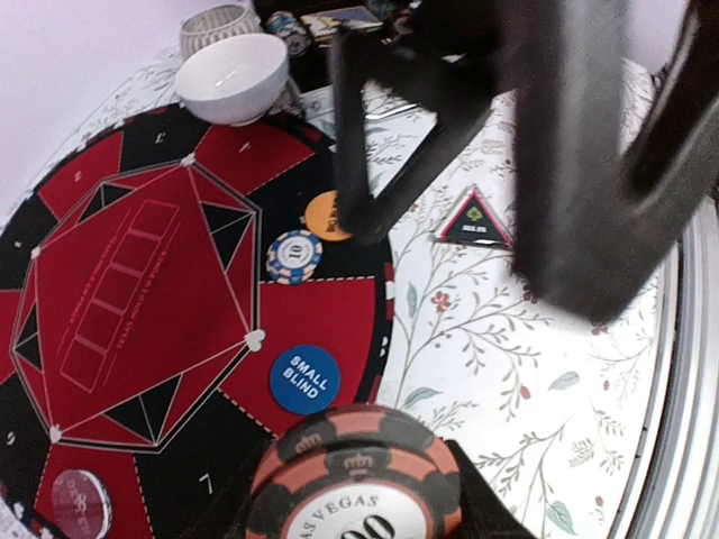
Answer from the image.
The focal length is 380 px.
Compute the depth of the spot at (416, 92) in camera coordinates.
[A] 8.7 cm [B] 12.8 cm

B

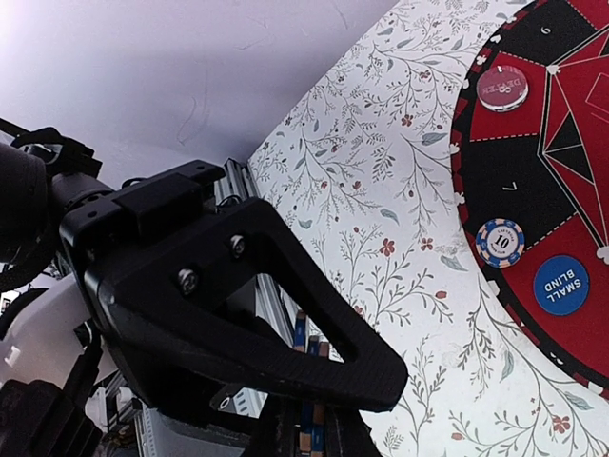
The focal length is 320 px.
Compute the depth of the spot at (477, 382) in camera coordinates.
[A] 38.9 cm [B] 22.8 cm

B

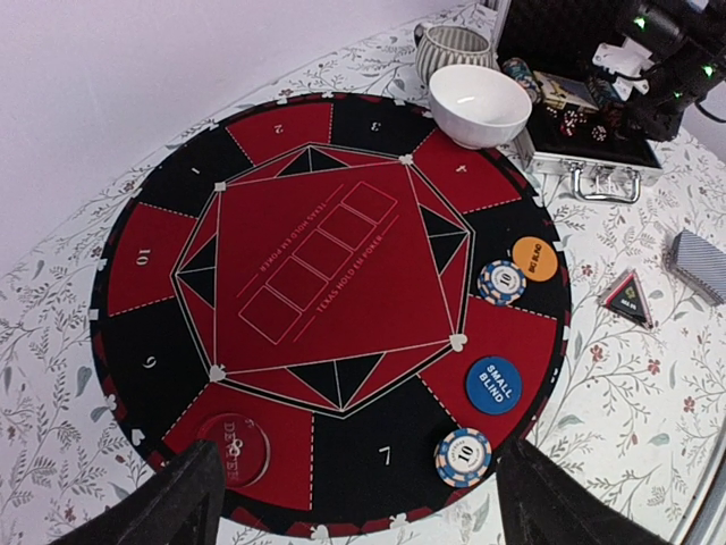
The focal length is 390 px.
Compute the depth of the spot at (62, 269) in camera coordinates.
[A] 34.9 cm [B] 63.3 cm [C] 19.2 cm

A

